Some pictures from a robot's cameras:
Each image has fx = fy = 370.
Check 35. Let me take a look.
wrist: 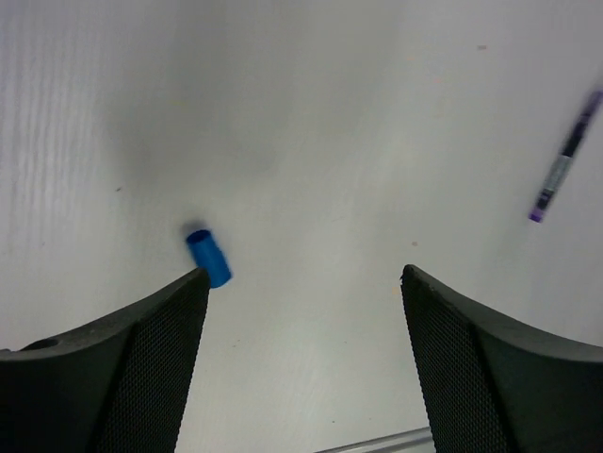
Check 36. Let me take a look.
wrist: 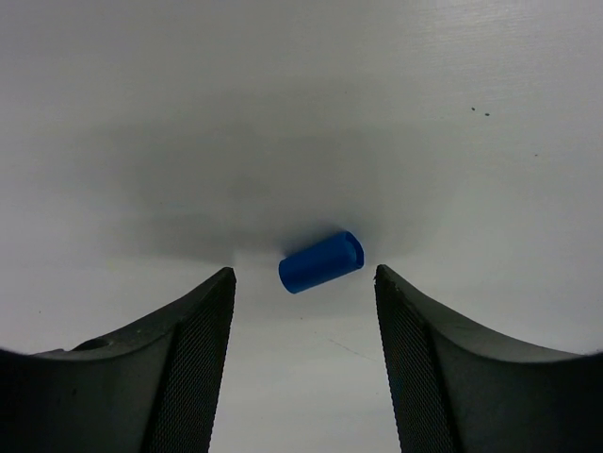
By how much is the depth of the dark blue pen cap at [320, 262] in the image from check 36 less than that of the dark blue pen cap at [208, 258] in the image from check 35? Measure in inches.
2.2 inches
